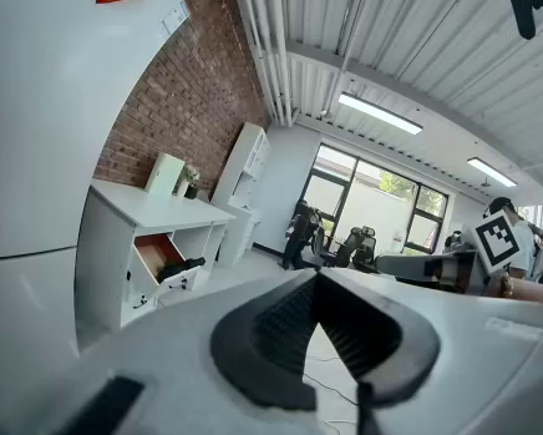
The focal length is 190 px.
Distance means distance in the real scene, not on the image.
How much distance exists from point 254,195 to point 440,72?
3.570 metres

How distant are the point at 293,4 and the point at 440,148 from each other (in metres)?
3.387

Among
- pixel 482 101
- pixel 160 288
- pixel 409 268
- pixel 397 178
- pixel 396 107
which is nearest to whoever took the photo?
pixel 409 268

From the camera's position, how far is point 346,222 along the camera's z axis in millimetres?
3868

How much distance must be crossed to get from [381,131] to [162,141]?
11.357 ft

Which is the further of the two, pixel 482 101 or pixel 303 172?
pixel 303 172

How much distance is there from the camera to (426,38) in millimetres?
809

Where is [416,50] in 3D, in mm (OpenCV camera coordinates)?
(1359, -1601, 995)

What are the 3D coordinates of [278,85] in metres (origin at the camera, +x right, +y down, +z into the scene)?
(0.023, -1.877, 2.278)

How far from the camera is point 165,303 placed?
1448 millimetres

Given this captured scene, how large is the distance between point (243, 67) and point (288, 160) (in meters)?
2.091

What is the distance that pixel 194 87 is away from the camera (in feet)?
4.573

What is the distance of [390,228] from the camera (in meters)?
3.723

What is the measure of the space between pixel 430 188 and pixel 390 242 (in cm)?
185.6

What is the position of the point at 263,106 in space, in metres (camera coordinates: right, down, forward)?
(-0.212, -1.920, 2.943)

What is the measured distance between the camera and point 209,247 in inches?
80.04

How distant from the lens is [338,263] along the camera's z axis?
3.371m

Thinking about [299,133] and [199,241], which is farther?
[299,133]

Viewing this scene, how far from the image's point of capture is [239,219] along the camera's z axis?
2.554 m

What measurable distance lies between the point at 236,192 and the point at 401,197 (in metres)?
3.614

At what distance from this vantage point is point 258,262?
10.414 ft

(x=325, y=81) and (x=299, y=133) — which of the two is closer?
(x=325, y=81)

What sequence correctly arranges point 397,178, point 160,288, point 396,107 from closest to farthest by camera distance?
point 160,288
point 396,107
point 397,178
